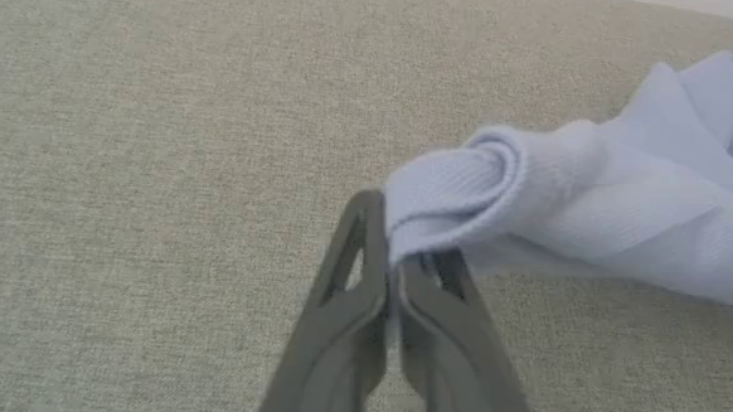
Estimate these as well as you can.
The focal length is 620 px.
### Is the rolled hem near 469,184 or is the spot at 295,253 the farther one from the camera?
It's the spot at 295,253.

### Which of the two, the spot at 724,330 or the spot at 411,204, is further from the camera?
That would be the spot at 724,330.

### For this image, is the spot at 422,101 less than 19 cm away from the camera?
no

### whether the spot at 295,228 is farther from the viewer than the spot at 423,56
no

